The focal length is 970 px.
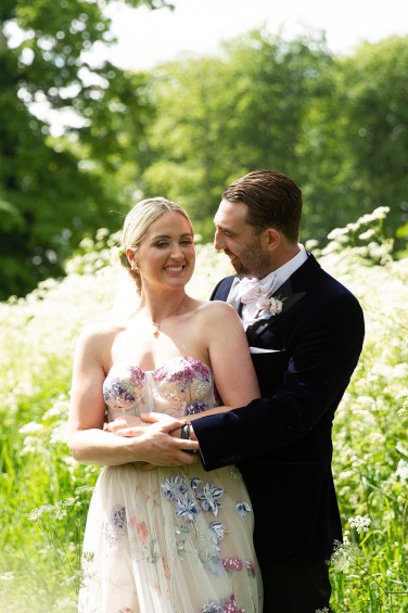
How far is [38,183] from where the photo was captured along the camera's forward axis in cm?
2577

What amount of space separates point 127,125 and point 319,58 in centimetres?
1124

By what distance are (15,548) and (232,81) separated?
117 ft

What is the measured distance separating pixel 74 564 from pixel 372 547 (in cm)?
149

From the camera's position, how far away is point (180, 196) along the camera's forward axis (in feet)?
123

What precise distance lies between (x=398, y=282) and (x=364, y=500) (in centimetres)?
154

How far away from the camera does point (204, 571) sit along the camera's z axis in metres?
3.47

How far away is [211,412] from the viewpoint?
345 centimetres

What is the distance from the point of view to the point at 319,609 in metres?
3.54

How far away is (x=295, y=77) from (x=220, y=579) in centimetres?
3786

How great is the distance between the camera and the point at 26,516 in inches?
214

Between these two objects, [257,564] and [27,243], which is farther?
[27,243]

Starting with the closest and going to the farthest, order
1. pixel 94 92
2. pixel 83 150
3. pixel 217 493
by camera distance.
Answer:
pixel 217 493 → pixel 94 92 → pixel 83 150

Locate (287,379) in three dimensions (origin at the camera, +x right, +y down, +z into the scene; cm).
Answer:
(30, 26, 345)

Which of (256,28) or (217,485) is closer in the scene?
(217,485)

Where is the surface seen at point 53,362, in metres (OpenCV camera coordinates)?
(-1.35, 0.51, 8.71)

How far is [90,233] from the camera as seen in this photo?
24669 mm

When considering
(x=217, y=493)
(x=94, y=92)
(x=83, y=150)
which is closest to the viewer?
(x=217, y=493)

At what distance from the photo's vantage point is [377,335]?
5520 millimetres

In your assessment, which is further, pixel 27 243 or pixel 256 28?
pixel 256 28

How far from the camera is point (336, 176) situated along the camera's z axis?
40.2 m

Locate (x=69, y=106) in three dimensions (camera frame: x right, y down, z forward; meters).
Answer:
(-3.57, -5.31, 25.77)

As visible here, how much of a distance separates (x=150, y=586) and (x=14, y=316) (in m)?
7.14
